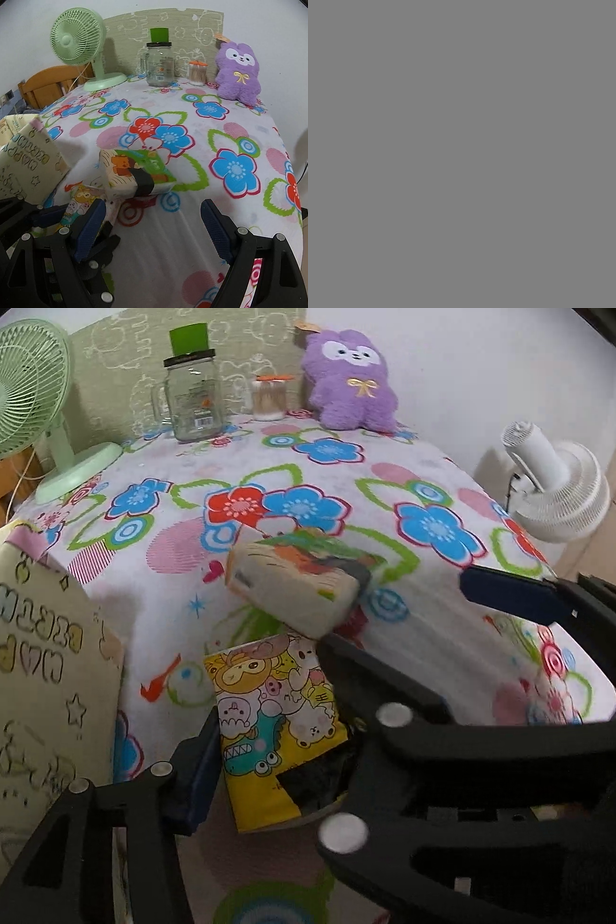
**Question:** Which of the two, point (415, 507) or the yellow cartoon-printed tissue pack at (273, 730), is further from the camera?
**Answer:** point (415, 507)

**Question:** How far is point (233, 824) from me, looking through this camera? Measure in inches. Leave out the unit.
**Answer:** 3.8

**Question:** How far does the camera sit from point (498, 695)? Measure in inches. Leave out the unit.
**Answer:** 5.2

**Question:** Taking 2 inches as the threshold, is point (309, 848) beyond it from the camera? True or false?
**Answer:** true

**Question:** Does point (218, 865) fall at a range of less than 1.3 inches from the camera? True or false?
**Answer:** false

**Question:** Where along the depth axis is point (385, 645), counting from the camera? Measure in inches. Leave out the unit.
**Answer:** 5.9

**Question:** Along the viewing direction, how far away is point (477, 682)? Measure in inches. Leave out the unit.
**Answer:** 5.4

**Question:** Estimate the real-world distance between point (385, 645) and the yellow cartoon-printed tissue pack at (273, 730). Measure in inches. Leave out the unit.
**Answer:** 3.1

